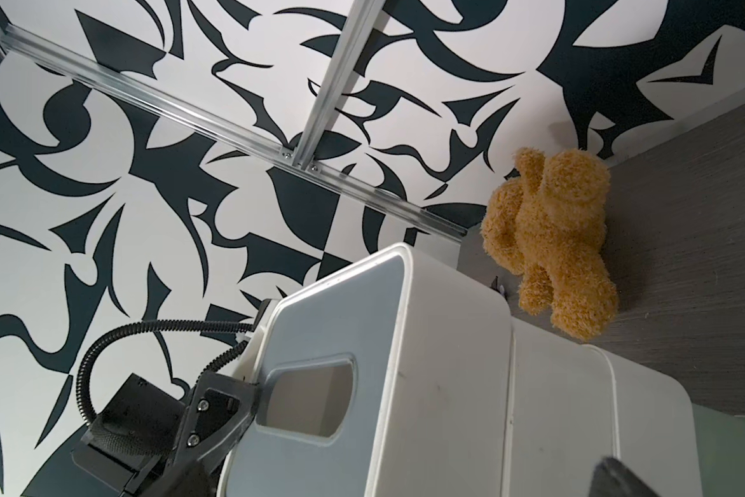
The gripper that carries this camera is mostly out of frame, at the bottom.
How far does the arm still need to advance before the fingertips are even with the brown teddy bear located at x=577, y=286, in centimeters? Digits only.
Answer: 35
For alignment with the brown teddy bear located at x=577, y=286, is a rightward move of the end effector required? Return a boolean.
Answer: true
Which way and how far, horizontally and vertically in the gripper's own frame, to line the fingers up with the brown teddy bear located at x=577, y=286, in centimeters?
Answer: right by 19, then down by 18
